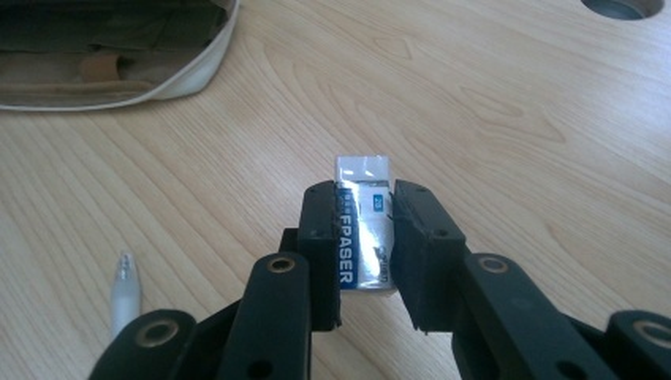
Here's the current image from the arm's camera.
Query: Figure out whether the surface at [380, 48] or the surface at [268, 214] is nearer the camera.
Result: surface at [268, 214]
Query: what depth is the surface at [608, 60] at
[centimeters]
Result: 20.2
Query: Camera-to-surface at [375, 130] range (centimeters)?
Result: 19.0
